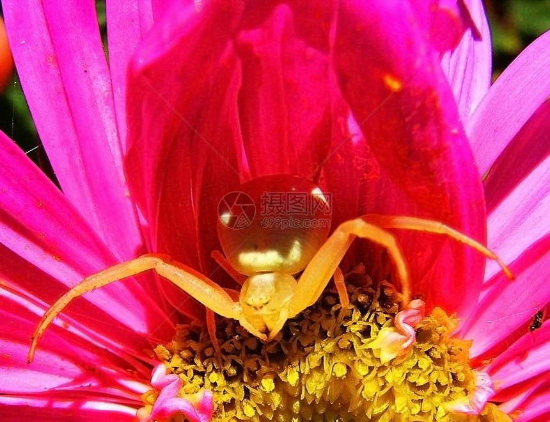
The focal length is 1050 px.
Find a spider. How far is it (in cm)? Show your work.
Location: (270, 255)
Opposite edges: (36, 328), (473, 240)
Size in the image = √((473 - 36)² + (328 - 240)²) = 446 px
Physical size ≈ 2.1 cm
Depth = focal length · physical size / size in the image = 1050 · 2.1 / 446 = 4.9 cm
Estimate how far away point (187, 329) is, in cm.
5.6
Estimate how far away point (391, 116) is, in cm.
4.4
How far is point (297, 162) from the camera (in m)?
0.052
